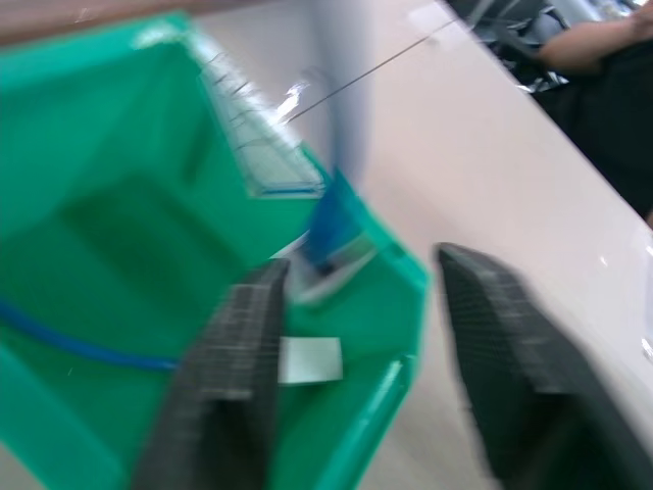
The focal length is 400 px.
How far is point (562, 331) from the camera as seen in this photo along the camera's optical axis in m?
0.065

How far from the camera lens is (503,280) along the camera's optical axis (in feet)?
0.249

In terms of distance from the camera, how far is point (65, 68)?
13.6 cm

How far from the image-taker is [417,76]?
15.37 inches

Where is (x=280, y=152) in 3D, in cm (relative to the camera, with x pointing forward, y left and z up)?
(17.7, 2.0, 4.1)

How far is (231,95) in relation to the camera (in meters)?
0.175

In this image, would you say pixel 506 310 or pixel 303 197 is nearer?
pixel 506 310

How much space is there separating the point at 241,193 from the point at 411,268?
0.091 m

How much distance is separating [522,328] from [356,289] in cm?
12.0

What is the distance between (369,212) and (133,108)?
109mm

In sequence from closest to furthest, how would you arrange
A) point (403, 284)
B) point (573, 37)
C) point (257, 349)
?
point (257, 349) < point (403, 284) < point (573, 37)

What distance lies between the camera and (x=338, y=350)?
0.189m

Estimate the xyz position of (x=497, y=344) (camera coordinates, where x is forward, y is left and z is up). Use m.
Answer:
(0.066, -0.028, -0.016)

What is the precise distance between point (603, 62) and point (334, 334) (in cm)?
105.2

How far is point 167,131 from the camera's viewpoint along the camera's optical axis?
0.188 meters

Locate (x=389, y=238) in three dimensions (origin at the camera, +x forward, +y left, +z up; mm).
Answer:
(167, -26, 3)

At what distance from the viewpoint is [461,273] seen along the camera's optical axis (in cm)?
8.2

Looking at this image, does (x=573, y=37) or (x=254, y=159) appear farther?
(x=573, y=37)

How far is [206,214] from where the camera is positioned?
207 mm

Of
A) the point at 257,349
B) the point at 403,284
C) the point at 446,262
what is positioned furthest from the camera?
the point at 403,284

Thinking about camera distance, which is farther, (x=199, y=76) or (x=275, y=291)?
(x=199, y=76)

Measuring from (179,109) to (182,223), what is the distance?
5.5 centimetres
